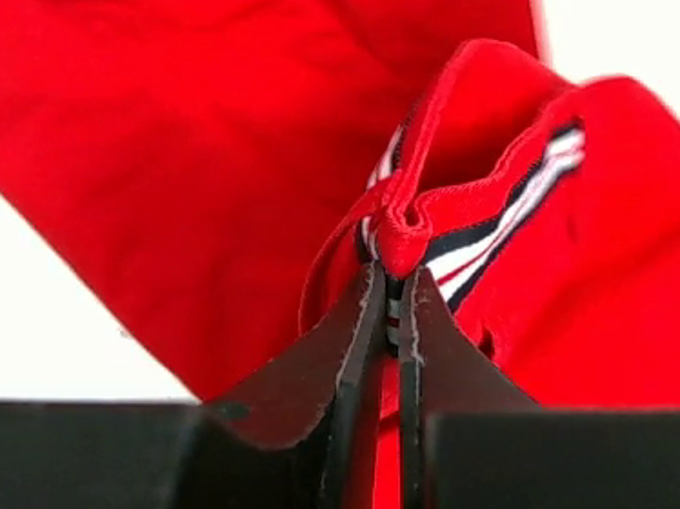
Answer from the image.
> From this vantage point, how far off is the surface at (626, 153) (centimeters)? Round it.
Roughly 27 cm.
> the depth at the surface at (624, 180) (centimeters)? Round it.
Roughly 27 cm.
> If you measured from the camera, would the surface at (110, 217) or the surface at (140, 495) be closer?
The surface at (140, 495) is nearer the lens.
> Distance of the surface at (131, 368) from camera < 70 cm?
yes
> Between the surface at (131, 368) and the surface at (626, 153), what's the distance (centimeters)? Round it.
About 23 cm.
